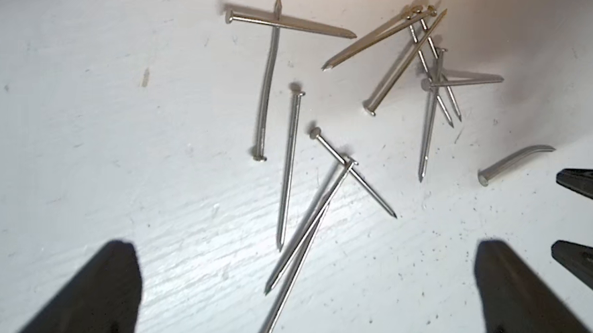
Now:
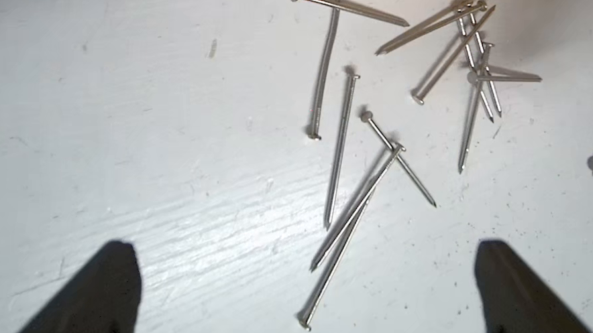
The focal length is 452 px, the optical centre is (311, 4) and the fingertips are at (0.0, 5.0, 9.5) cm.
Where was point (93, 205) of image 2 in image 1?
[26, 247]
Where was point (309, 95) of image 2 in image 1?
[252, 116]
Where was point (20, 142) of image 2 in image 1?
out of view
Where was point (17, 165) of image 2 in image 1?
out of view
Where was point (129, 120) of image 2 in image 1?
[60, 158]
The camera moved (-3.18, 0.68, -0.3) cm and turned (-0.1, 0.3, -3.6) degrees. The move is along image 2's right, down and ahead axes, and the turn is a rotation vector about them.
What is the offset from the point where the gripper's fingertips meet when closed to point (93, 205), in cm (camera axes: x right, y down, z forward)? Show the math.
In image 1: (26, 247)
Lens distortion: small
Without the rotation = (26, 247) rotated by (0.1, -0.3, 3.6) degrees = (8, 228)
Disparity in x = 8 - 93 = -85 px
Pixels from centre = 8 - 311 = -303 px
Depth = (focal length * move right - pixels from centre * move ahead) / disparity = (452 * (-3.18) - (-303) * (-0.3)) / (-85) = (-1437.36 - 90.9) / (-85) = -1528.26 / (-85) = 18.0 cm
Right of the camera ~ -8.7 cm
Down from the camera ~ 7.5 cm
From the fingertips = (right, down, depth) - fingertips = (-8.7, 7.5, 18.0) - (0.0, 5.0, 9.5) = (-8.7, 2.5, 8.5) cm
Between the fingers? no
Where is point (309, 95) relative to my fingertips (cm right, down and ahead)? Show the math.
In image 1: (252, 116)
Lens distortion: small
Without the rotation = (252, 116) rotated by (0.1, -0.3, 3.6) degrees = (243, 111)
Disparity in x = 243 - 309 = -66 px
Pixels from centre = 243 - 311 = -68 px
Depth = (focal length * move right - pixels from centre * move ahead) / disparity = (452 * (-3.18) - (-68) * (-0.3)) / (-66) = (-1437.36 - 20.4) / (-66) = -1457.76 / (-66) = 22.1 cm
Right of the camera ~ -0.1 cm
Down from the camera ~ 4.1 cm
From the fingertips = (right, down, depth) - fingertips = (-0.1, 4.1, 22.1) - (0.0, 5.0, 9.5) = (-0.1, -0.9, 12.6) cm
Between the fingers? no
